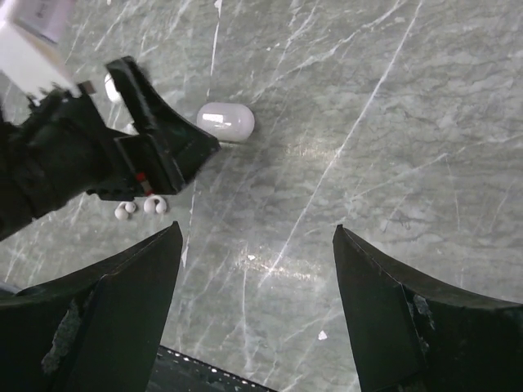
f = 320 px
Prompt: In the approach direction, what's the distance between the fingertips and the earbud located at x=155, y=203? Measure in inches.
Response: Looks like 6.4 inches.

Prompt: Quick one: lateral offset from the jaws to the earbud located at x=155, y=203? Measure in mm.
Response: About 133 millimetres left, I think.

